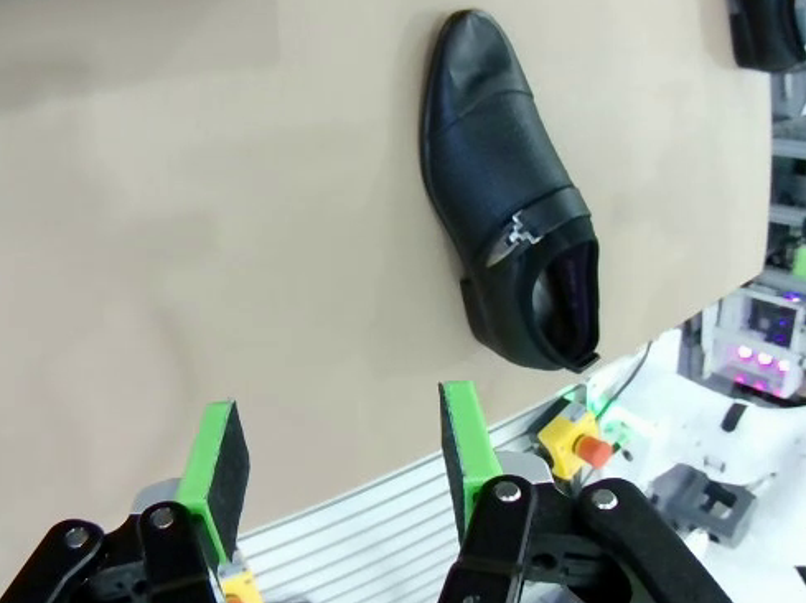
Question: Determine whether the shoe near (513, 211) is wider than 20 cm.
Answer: no

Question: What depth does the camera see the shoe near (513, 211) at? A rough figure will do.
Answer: 39 cm

